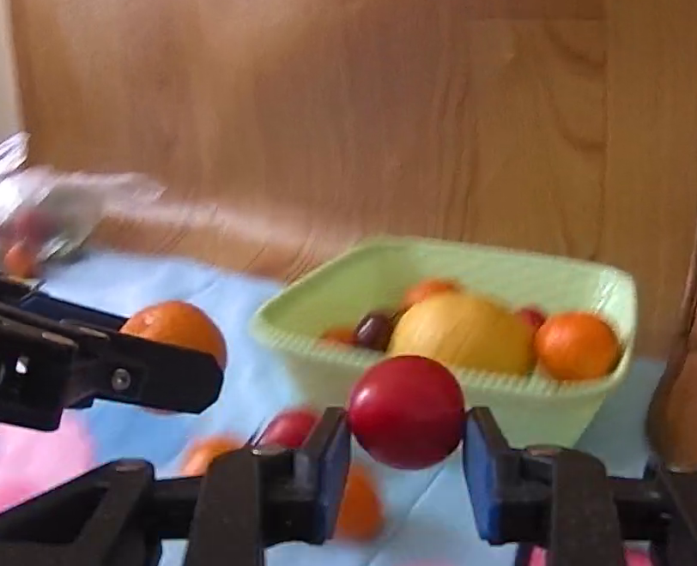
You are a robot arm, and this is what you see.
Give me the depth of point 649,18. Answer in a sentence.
In this image, the depth of point 649,18 is roughly 322mm.
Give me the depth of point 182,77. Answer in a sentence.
In this image, the depth of point 182,77 is roughly 543mm.
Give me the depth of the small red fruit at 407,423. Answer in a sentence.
In this image, the depth of the small red fruit at 407,423 is roughly 136mm.
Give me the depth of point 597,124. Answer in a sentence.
In this image, the depth of point 597,124 is roughly 373mm.
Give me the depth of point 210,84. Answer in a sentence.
In this image, the depth of point 210,84 is roughly 527mm.
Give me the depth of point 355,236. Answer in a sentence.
In this image, the depth of point 355,236 is roughly 502mm.
